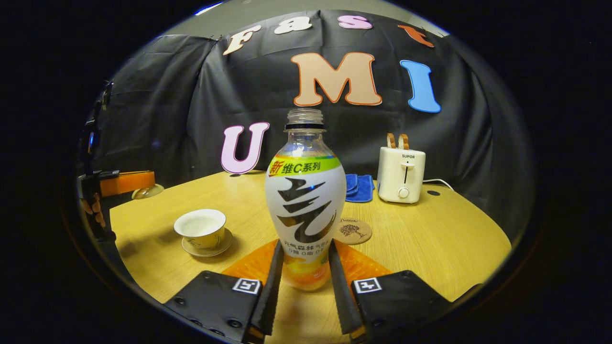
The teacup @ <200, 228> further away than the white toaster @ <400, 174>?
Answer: No.
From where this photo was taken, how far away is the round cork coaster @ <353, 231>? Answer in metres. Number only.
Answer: 0.283
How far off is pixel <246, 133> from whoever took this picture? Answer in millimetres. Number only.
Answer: 777
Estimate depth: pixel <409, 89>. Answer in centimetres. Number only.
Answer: 46.0
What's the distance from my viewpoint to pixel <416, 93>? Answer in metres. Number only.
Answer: 0.452
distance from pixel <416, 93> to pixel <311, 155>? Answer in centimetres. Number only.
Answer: 72.0
